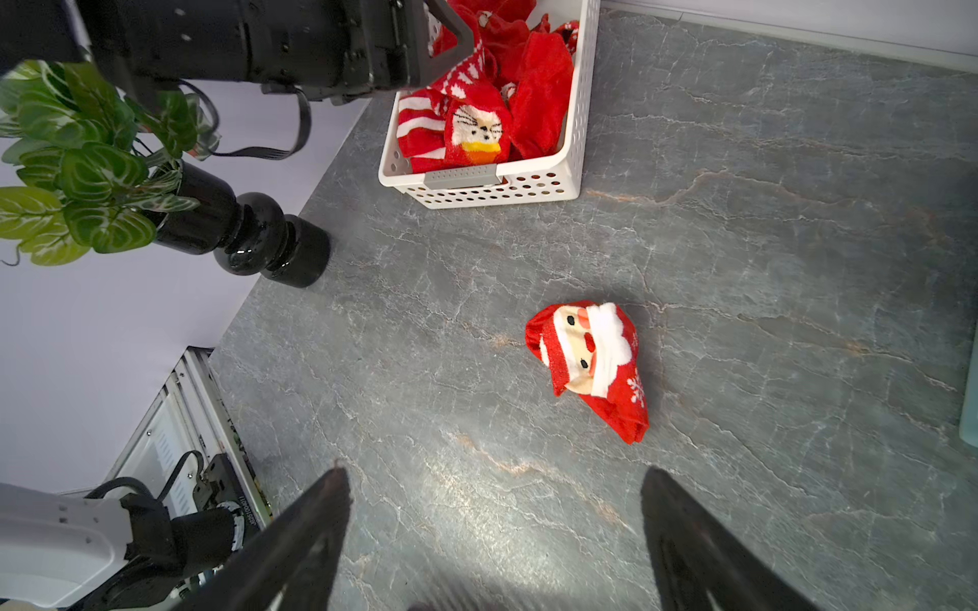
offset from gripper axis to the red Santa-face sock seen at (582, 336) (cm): 7 right / 7 down
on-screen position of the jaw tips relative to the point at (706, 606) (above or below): above
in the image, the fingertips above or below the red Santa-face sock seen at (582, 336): below
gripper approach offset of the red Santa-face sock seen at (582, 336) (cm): 18
